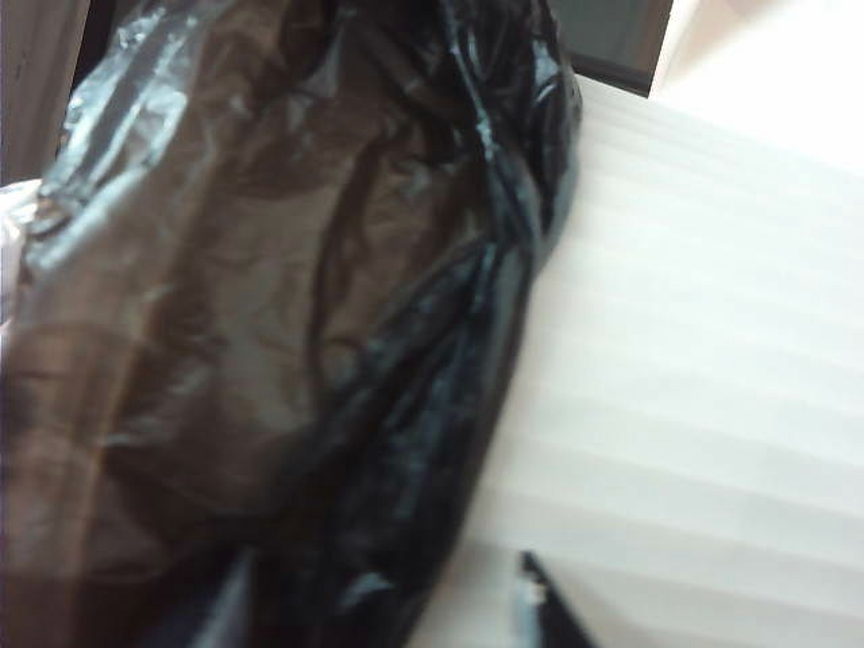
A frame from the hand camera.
Distance, please: fingertips to the bag seen at (272, 339). In millimetres, please. Tell me briefly.
Answer:
The bag seen at (272, 339) is 41 mm away.
